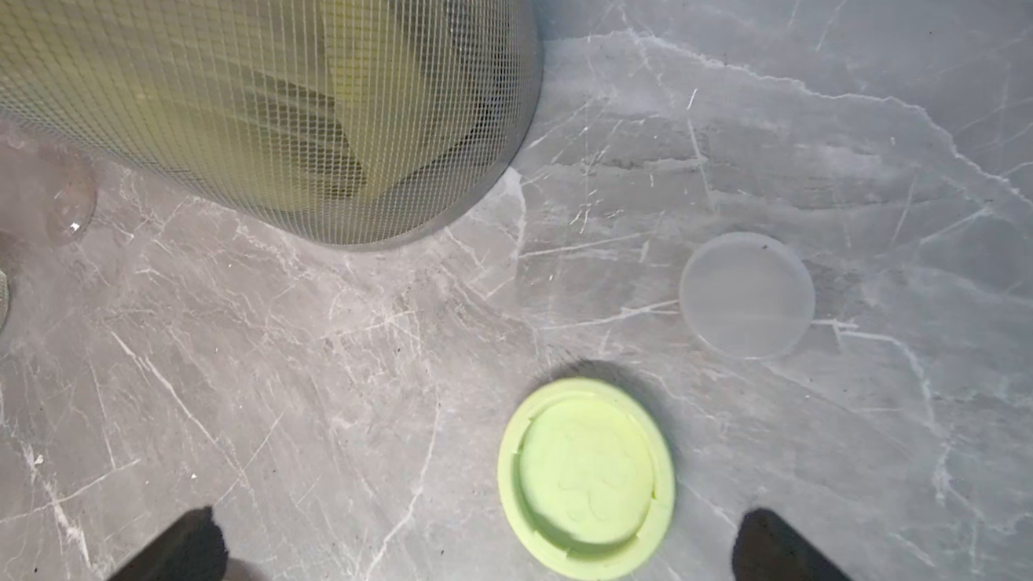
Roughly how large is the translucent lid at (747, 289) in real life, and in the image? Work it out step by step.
True span ≈ 5.4 cm
Opposite edges: (747, 232), (747, 359)
Span in pixels = 359 − 232 = 127 px
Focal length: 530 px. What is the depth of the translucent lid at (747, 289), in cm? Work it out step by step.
Distance = focal length × true span ÷ span in pixels = 530 × 5.4 ÷ 127 = 22.5 cm
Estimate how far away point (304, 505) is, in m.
0.291
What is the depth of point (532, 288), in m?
0.285
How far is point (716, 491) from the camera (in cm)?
23.3
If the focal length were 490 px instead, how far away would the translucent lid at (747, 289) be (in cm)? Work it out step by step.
Distance = focal length × true span ÷ span in pixels = 490 × 5.4 ÷ 127 = 20.8 cm
